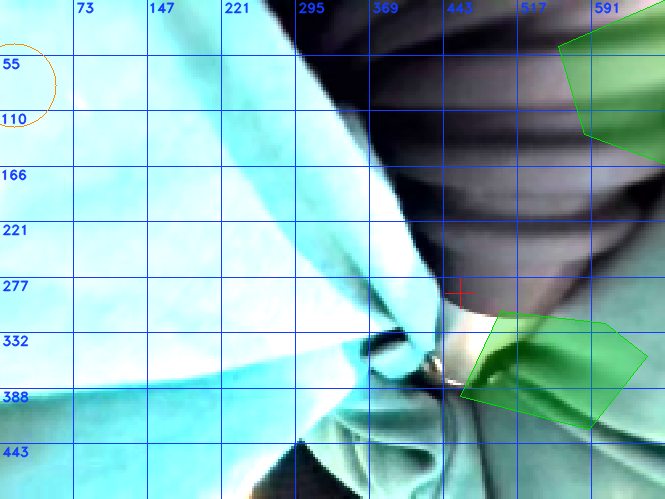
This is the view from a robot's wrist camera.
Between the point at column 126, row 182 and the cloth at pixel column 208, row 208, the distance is 1.3 centimeters.
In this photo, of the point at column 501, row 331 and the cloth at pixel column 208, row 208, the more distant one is the point at column 501, row 331.
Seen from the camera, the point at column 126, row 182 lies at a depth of 5.2 centimeters.
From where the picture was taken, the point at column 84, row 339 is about 4.9 centimeters away.
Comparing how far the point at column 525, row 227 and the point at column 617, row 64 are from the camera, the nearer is the point at column 617, row 64.
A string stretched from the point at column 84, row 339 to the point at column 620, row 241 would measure 10.4 centimeters.
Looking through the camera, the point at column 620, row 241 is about 6.8 centimeters away.
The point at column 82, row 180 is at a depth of 5.0 centimeters.
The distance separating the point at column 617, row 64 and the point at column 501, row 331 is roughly 5.9 centimeters.
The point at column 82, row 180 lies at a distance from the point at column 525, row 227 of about 8.1 centimeters.
